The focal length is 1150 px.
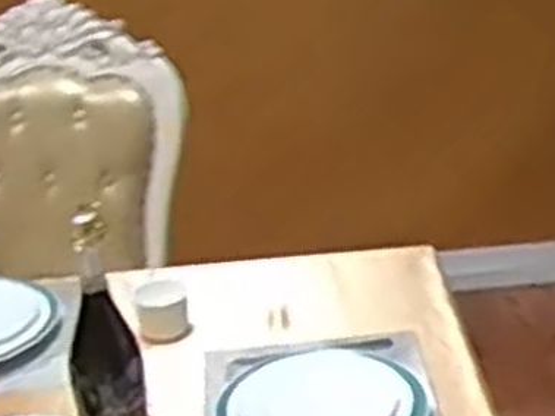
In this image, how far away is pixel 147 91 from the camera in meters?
2.305

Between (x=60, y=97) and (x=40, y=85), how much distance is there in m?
0.046

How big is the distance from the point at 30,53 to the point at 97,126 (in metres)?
0.195

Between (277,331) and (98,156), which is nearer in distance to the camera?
(277,331)

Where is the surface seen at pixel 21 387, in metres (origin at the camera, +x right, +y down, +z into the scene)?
(-0.347, 0.244, 1.605)

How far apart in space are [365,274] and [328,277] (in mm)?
62

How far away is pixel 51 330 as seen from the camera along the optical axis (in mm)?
1630

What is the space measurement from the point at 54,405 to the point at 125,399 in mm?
148

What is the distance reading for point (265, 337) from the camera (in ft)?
5.664

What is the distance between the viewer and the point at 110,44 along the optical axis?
220.1 centimetres

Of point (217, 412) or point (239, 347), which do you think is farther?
point (239, 347)

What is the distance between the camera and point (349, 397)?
1523mm

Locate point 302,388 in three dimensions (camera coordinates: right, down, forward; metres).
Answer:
(0.034, 0.247, 1.576)

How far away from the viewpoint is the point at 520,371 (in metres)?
2.586

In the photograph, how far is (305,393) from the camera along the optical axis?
1.562 metres

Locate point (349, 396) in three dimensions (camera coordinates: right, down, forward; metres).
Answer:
(0.095, 0.249, 1.524)

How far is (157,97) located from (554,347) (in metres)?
1.219

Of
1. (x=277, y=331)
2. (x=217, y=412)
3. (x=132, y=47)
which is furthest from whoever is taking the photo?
(x=132, y=47)

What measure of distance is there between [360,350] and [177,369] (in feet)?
0.968

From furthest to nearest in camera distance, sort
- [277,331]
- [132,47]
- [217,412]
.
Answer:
[132,47], [277,331], [217,412]

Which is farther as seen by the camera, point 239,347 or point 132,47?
point 132,47

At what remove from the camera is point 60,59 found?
7.166 feet

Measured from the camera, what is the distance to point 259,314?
68.04 inches
